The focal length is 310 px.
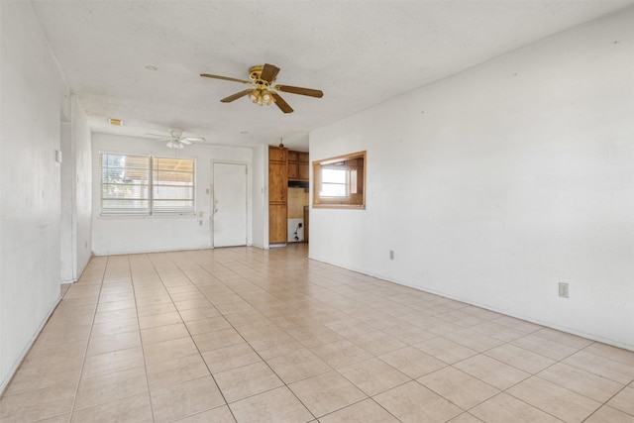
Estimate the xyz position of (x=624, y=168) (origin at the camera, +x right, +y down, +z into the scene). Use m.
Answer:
(2.40, -0.33, 2.44)

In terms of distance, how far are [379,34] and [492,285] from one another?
2.76m

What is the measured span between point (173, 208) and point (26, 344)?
5430mm

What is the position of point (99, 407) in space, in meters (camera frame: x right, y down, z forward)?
(-1.19, 1.07, 1.71)

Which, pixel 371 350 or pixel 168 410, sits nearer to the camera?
pixel 168 410

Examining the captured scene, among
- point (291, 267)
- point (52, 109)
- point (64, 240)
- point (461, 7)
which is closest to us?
point (461, 7)

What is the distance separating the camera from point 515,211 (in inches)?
122

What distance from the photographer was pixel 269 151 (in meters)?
7.93

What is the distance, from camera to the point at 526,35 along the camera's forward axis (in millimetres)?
2836

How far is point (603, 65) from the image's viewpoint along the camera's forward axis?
2555 millimetres

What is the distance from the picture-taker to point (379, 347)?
2.46 meters

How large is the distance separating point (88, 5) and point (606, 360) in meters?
4.72

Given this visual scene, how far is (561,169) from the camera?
9.14 feet

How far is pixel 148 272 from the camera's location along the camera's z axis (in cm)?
506

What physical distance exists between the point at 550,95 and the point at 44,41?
4.62 m

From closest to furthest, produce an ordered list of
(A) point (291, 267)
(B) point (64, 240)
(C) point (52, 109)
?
(C) point (52, 109), (B) point (64, 240), (A) point (291, 267)

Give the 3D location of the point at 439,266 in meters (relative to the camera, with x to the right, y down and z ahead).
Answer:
(1.51, 0.69, 3.87)

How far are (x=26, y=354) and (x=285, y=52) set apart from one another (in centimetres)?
330

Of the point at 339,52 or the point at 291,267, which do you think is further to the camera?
the point at 291,267

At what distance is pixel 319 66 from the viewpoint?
346 cm

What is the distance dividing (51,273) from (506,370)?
407 cm

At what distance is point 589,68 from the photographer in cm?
263
